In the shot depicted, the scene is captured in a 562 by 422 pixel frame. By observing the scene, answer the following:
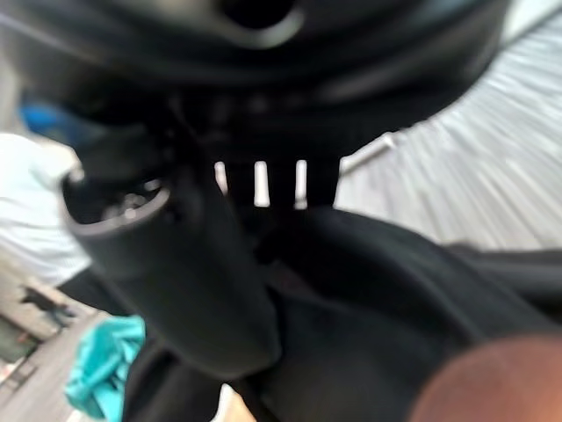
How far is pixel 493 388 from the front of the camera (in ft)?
0.240

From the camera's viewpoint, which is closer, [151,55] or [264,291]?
[151,55]

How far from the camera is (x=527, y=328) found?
80 mm

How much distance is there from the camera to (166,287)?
0.063 metres

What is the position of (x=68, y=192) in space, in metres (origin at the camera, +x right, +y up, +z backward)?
(-0.048, 0.006, -0.060)

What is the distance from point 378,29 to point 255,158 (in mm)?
42

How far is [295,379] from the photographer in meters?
0.082

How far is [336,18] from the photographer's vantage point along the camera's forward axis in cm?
4.8

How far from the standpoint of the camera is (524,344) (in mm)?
76

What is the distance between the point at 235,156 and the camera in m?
0.075

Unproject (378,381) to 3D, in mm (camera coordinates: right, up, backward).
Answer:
(28, -46, -76)

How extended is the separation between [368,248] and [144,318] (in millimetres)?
76

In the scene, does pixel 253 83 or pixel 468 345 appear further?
pixel 468 345

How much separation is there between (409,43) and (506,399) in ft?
0.311

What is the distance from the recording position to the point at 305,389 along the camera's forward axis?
3.16 inches

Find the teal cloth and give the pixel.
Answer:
[101, 365]

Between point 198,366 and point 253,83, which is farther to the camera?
point 198,366

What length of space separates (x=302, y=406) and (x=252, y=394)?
0.057 ft
